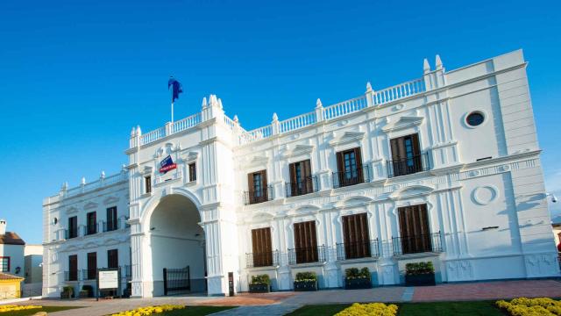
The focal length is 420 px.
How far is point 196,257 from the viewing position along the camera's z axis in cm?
2905

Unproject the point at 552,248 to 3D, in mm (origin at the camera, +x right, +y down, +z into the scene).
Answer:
(10456, 3485, 16250)

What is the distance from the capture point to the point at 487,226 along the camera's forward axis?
17.6 meters

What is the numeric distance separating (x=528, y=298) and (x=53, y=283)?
31815 mm

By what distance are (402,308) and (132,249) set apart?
1855cm

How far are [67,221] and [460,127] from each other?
94.4ft

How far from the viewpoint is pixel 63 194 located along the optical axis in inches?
1324

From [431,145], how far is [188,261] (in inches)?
687

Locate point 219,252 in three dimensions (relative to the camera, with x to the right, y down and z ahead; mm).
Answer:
(-3171, 4904, 22016)

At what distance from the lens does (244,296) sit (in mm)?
20422

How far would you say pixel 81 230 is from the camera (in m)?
31.5

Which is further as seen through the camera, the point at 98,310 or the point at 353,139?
the point at 353,139

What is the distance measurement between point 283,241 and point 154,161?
965 centimetres

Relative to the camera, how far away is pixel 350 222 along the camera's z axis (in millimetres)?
20719

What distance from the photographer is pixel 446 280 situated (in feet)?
59.0

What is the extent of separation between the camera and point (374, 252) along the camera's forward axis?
65.0 feet

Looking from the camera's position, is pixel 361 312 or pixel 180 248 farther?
pixel 180 248

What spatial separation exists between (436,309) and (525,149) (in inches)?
384

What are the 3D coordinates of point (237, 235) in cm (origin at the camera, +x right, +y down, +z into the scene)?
(-239, 435, 2373)

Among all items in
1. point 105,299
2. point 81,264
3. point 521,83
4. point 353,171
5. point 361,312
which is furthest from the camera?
point 81,264

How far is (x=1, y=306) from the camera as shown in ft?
78.5

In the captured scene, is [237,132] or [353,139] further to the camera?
[237,132]

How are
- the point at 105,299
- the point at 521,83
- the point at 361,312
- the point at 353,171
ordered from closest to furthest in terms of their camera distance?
the point at 361,312 → the point at 521,83 → the point at 353,171 → the point at 105,299
